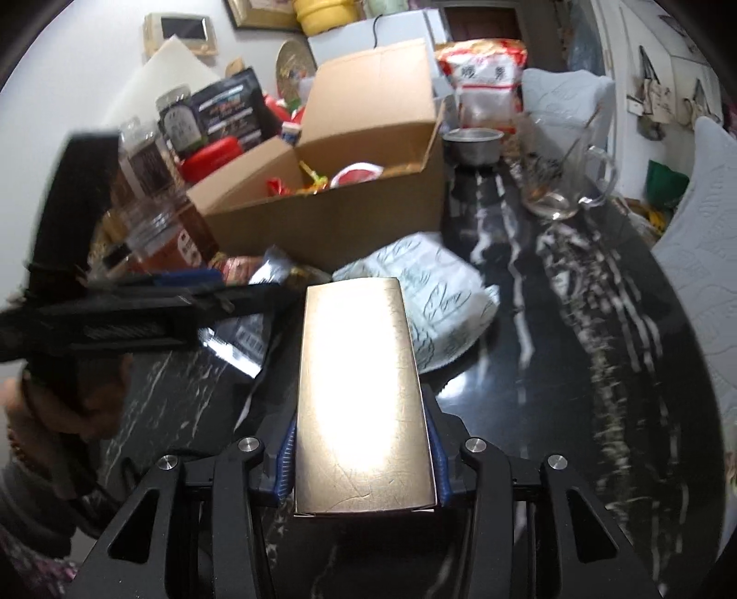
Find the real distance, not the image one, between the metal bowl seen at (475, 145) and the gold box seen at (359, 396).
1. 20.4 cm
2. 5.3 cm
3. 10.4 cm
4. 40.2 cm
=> 4
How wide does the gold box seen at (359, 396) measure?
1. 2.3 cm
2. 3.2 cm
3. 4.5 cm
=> 3
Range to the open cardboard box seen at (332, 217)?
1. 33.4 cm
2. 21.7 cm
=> 2
